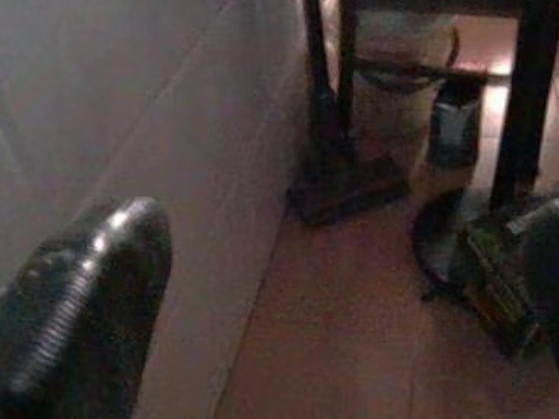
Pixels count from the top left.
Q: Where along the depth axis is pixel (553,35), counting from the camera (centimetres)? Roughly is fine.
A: Pixel (553,35) sits about 76 centimetres away.
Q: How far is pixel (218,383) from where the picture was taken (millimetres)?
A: That's 854 millimetres.
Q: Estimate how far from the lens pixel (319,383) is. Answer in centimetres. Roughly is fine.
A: Its depth is about 87 centimetres.
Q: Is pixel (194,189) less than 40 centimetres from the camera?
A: No.
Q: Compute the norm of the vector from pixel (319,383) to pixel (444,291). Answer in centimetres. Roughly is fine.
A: About 24 centimetres apart.
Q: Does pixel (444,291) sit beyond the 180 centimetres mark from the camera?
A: No.
